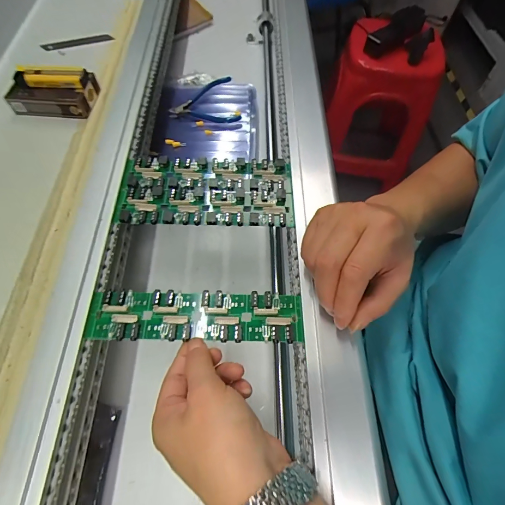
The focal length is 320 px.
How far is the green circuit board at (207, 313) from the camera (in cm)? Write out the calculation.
Edge pixels: (88, 314), (302, 318)
Real span ≈ 18.7 cm
Span in the image = sqrt((302 - 88)^2 + (318 - 314)^2) = 214 px
Depth = focal length * real span / span in the image = 320 * 18.7 / 214 = 28.0 cm
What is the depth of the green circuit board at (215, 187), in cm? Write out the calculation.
Edge pixels: (119, 193), (293, 195)
Real span ≈ 18.6 cm
Span in the image = sqrt((293 - 119)^2 + (195 - 193)^2) = 174 px
Depth = focal length * real span / span in the image = 320 * 18.6 / 174 = 34.2 cm
